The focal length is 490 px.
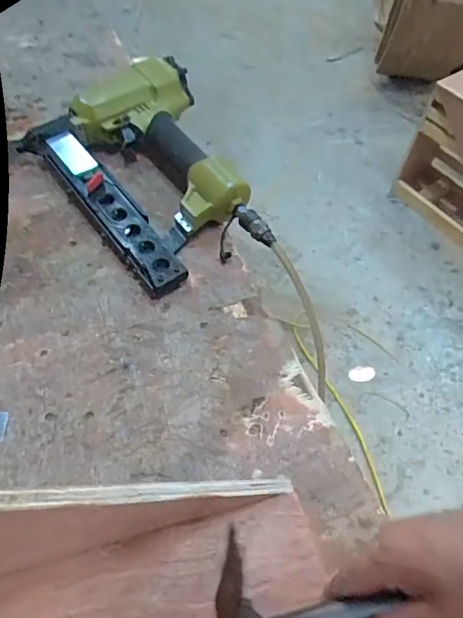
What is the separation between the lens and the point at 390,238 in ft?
5.233

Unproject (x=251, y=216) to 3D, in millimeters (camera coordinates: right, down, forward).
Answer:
(22, -104, 550)

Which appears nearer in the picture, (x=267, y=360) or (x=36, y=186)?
(x=267, y=360)

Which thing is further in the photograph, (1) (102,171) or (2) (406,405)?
(2) (406,405)

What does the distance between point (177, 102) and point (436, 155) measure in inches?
51.84

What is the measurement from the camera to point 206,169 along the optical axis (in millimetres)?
560

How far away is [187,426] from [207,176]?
0.281 m

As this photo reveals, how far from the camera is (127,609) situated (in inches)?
13.99

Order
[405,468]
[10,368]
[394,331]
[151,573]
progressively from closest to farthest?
[151,573] < [10,368] < [405,468] < [394,331]

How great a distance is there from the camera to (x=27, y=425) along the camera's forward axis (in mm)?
441

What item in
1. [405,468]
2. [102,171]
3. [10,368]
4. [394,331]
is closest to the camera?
[10,368]

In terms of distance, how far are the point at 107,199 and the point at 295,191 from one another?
1169mm

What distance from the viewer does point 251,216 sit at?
550 mm

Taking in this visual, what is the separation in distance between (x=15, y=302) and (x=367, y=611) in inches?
16.51

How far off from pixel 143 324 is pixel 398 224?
1323 millimetres

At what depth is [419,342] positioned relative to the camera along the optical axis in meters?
1.374

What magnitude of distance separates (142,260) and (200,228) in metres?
0.084

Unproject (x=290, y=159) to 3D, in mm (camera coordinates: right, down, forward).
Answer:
(207, -526, 1717)

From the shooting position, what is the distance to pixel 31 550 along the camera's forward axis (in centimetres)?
36.9

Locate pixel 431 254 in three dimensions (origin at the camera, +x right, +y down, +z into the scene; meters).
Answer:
(0.647, -0.176, 1.582)

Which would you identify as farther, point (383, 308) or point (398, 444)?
point (383, 308)

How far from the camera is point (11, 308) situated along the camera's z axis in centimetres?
50.6

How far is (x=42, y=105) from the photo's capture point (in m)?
0.688
